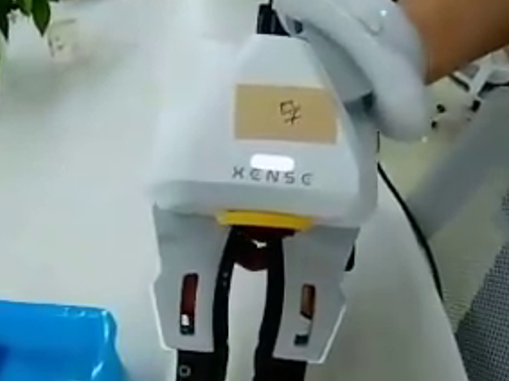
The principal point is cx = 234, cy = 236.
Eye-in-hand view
[request] Where in 3D space is the tan sticker, relative to the camera? Use the camera axes x right, y up, z backward and give the answer in cm.
[reply] (0.8, 2.8, -9.1)
